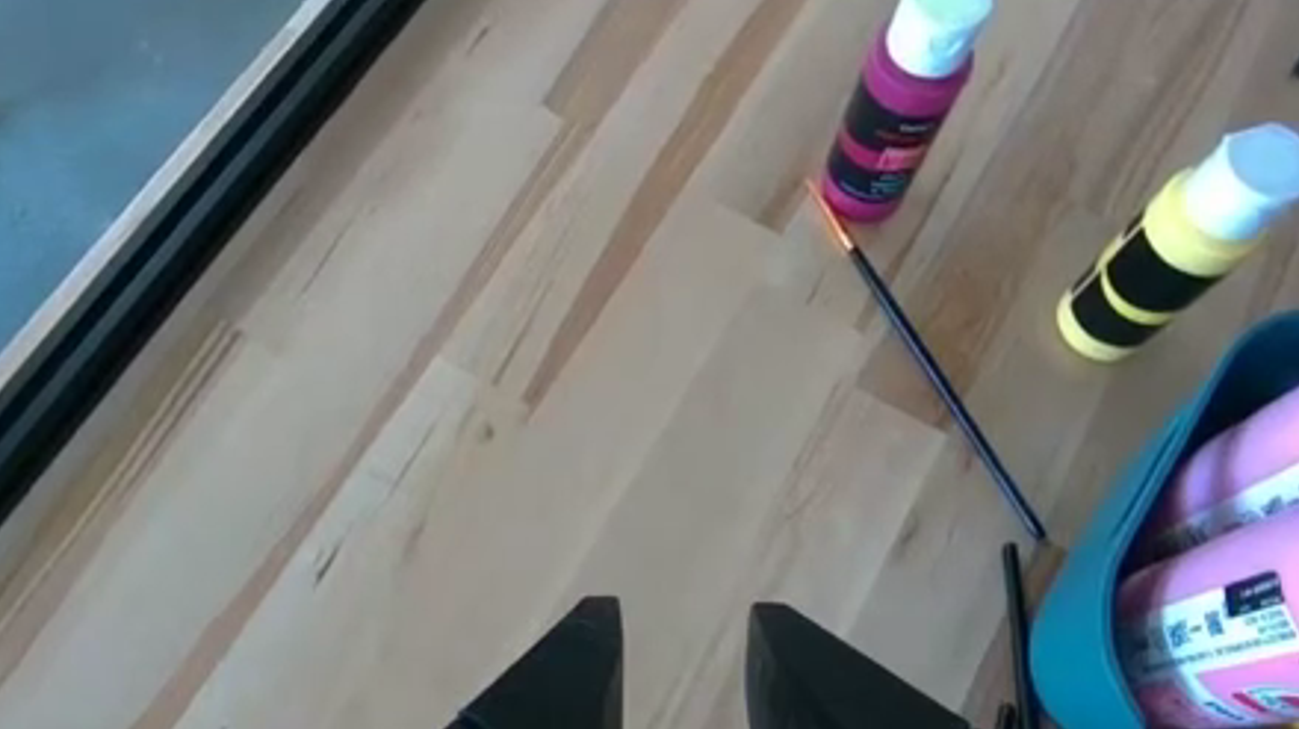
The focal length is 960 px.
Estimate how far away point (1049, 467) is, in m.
0.34
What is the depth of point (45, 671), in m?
0.32
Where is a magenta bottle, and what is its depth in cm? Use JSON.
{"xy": [913, 75], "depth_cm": 30.3}
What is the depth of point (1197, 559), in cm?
25.2
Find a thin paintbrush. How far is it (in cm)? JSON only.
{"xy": [854, 252], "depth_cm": 36.9}
